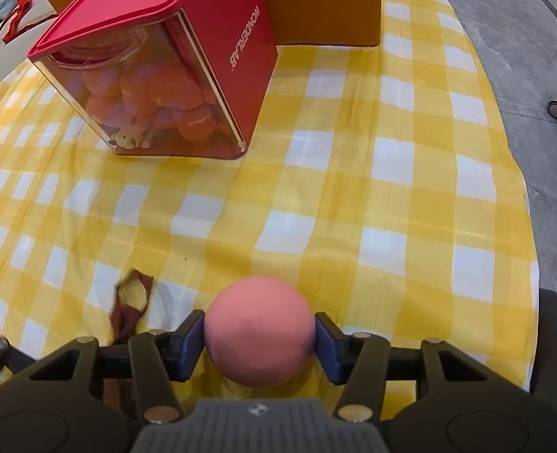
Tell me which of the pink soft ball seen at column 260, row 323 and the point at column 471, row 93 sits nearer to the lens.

the pink soft ball seen at column 260, row 323

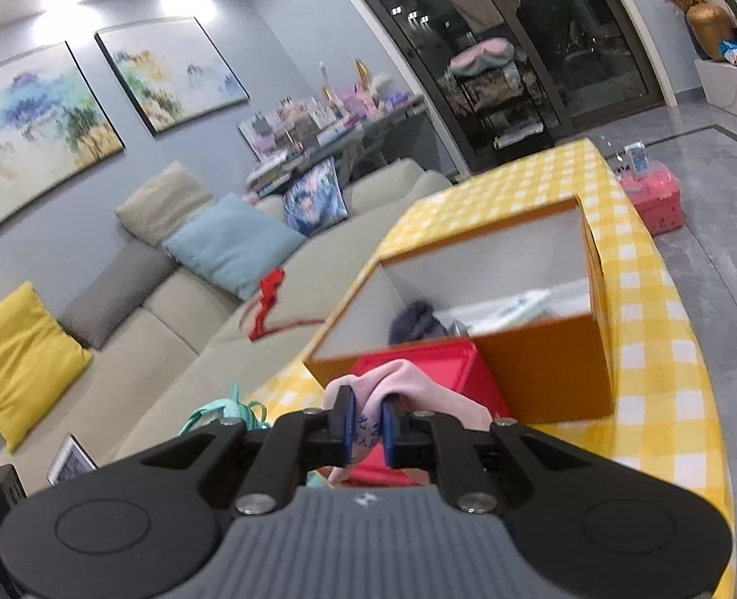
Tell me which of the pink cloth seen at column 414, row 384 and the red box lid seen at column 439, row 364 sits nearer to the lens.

the pink cloth

